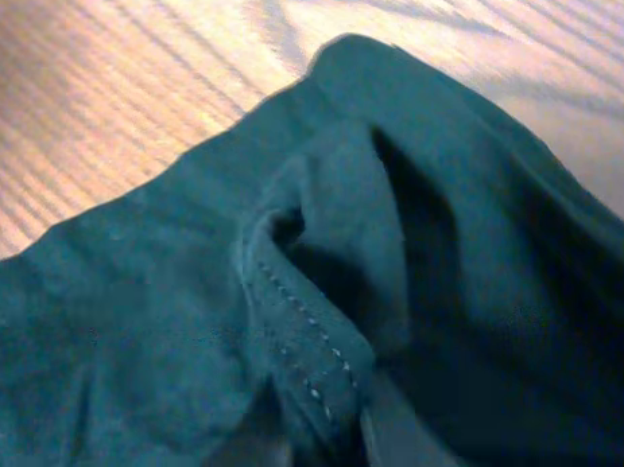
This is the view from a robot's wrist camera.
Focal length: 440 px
**do i go right to grab the dark garment at pixel 127,346?**
no

**What's the camera depth reading for the dark garment at pixel 127,346?**
0.139 meters

